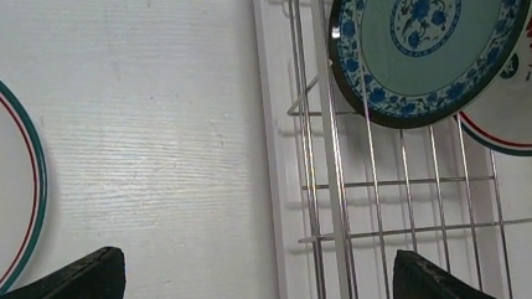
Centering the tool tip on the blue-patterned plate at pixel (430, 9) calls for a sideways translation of 11cm right.
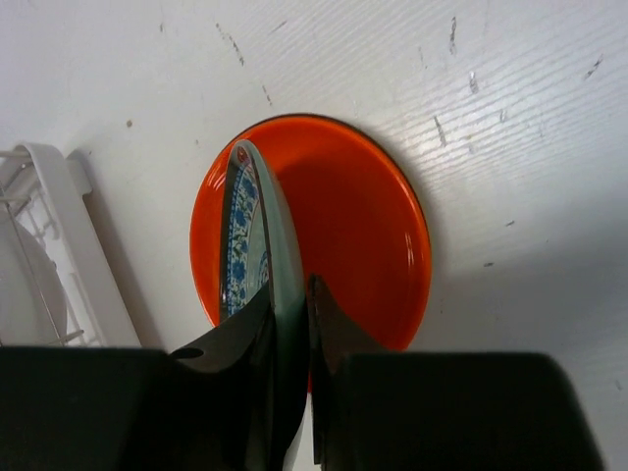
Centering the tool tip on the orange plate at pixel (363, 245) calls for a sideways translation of 3cm right.
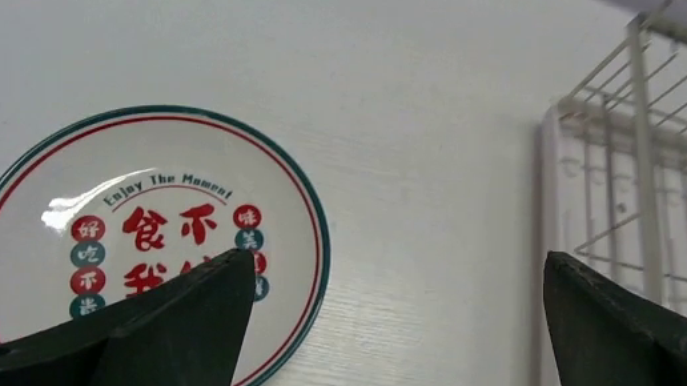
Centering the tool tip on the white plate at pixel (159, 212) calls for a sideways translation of 16cm left.
